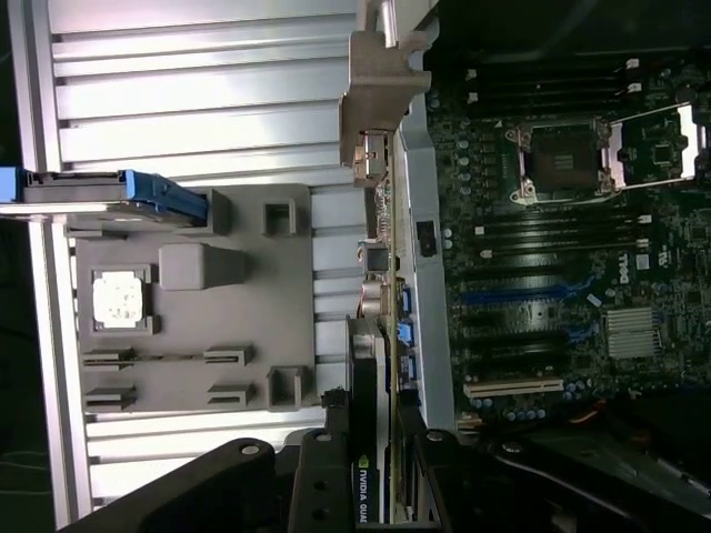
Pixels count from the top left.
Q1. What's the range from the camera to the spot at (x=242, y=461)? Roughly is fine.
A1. ~9 cm

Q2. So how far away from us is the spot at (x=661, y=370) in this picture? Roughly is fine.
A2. ~40 cm

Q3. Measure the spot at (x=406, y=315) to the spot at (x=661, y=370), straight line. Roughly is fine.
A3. ~28 cm

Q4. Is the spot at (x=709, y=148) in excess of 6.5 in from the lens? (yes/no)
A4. Yes

